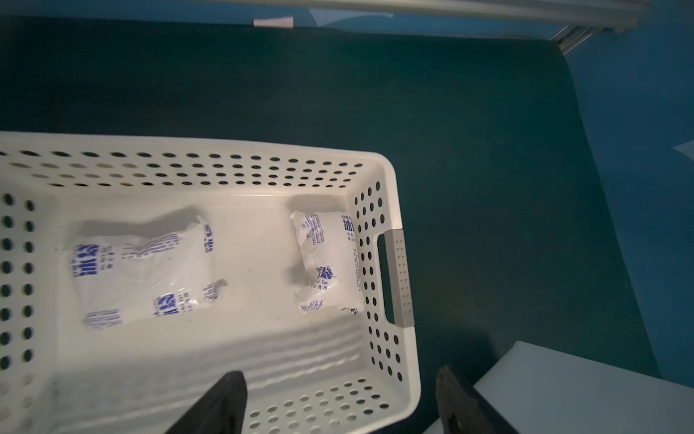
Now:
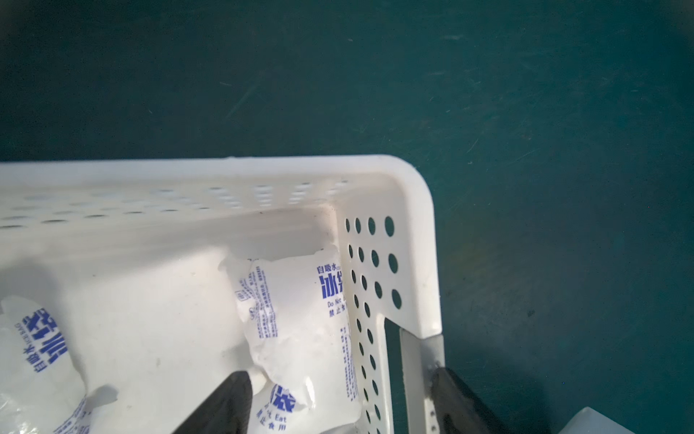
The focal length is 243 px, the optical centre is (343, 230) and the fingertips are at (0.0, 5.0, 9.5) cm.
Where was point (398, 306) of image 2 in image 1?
[383, 222]
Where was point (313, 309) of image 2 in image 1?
[340, 233]
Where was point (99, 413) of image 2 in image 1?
[221, 289]
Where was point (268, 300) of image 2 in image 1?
[319, 224]
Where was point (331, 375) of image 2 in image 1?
[350, 268]
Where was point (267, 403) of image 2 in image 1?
[317, 277]
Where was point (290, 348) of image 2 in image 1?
[330, 246]
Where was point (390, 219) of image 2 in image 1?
[378, 182]
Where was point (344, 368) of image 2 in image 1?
[355, 270]
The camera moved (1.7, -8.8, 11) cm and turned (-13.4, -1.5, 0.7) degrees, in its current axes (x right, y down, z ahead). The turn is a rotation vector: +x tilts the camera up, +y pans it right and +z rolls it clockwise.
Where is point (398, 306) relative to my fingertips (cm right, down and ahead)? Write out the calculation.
Same point in image 1: (383, 222)
Lens distortion: small
Without the rotation = (383, 222) rotated by (13.4, 1.5, -0.7) degrees = (391, 163)
Shift in y = 163 - 306 = -143 px
Pixels from centre = 163 - 230 = -67 px
Depth = (focal length · move down - pixels from centre · move ahead) / shift = (243 · (-8.8) - (-67) · 11) / (-143) = (-2138.4 - (-737)) / (-143) = -1401.4 / (-143) = 9.8 cm
Right of the camera ≈ 2.2 cm
Down from the camera ≈ 2.9 cm
From the fingertips = (right, down, depth) - fingertips = (2.2, 2.9, 9.8) - (0.0, 5.0, 9.5) = (2.2, -2.1, 0.3) cm
Would closing now pinch that exact spot? no
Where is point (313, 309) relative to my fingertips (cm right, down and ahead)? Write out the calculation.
Same point in image 1: (340, 233)
Lens distortion: small
Without the rotation = (340, 233) rotated by (13.4, 1.5, -0.7) degrees = (346, 175)
Shift in y = 175 - 309 = -134 px
Pixels from centre = 175 - 230 = -55 px
Depth = (focal length · move down - pixels from centre · move ahead) / shift = (243 · (-8.8) - (-55) · 11) / (-134) = (-2138.4 - (-605)) / (-134) = -1533.4 / (-134) = 11.4 cm
Right of the camera ≈ -1.4 cm
Down from the camera ≈ 3.5 cm
From the fingertips = (right, down, depth) - fingertips = (-1.4, 3.5, 11.4) - (0.0, 5.0, 9.5) = (-1.4, -1.5, 1.9) cm
Would closing now pinch that exact spot? no
